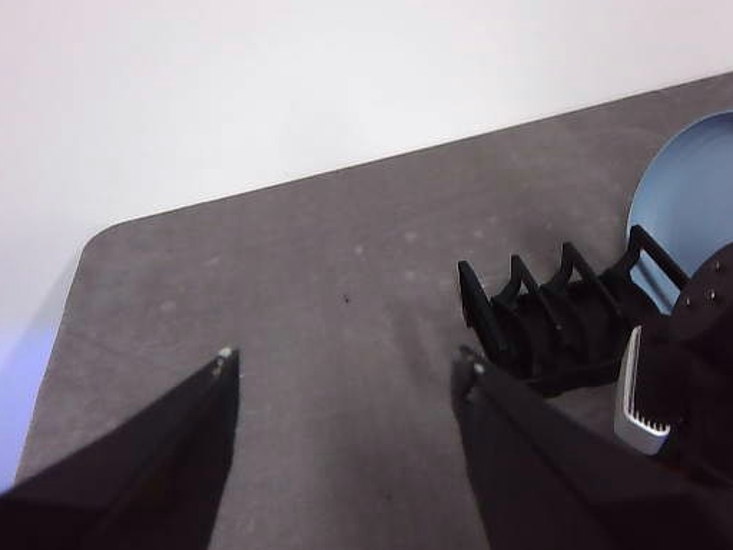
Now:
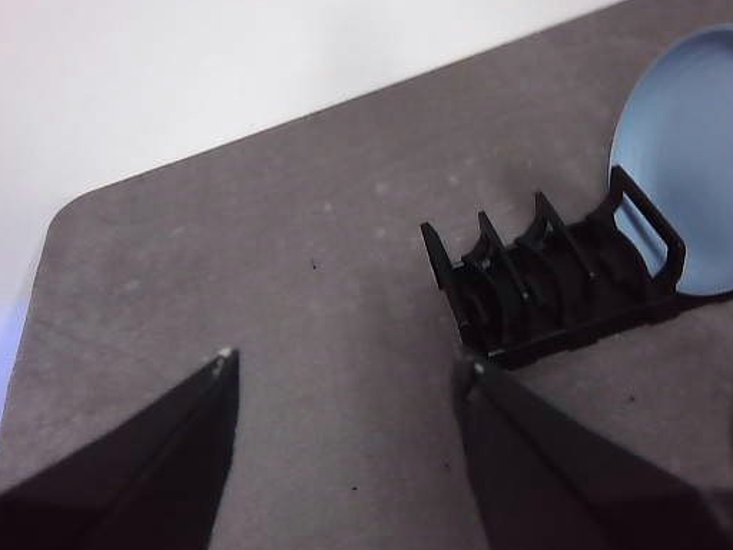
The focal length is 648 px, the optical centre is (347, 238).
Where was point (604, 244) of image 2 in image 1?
[621, 295]
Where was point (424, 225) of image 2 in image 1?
[461, 263]
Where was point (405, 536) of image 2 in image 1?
[439, 542]
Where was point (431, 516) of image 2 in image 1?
[464, 525]
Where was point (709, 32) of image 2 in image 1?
[723, 114]
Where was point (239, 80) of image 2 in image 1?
[282, 131]
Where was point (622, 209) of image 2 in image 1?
[637, 267]
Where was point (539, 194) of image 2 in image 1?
[566, 243]
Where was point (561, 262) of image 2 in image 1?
[583, 308]
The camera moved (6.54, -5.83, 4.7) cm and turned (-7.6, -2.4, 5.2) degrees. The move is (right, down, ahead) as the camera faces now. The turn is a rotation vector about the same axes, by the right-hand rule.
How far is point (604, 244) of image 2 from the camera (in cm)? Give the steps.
Match in image 1: (621, 295)
Lens distortion: small
Corrected for the turn = (621, 295) rotated by (7.6, 2.4, -5.2) degrees = (654, 182)
Parallax in y = 182 - 244 = -62 px
Pixels from centre = 182 - 238 = -56 px
Depth = (focal length * move down - pixels from centre * move ahead) / parallax = (648 * (-5.83) - (-56) * 4.7) / (-62) = (-3777.84 - (-263.2)) / (-62) = -3514.64 / (-62) = 56.7 cm
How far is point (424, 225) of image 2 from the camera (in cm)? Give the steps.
Match in image 1: (461, 263)
Lens distortion: small
Corrected for the turn = (461, 263) rotated by (7.6, 2.4, -5.2) degrees = (488, 165)
Parallax in x = 488 - 424 = 64 px
Pixels from centre = 488 - 347 = 141 px
Depth = (focal length * move right - pixels from centre * move ahead) / parallax = (648 * 6.54 - 141 * 4.7) / 64 = (4237.92 - 662.7) / 64 = 3575.22 / 64 = 55.9 cm
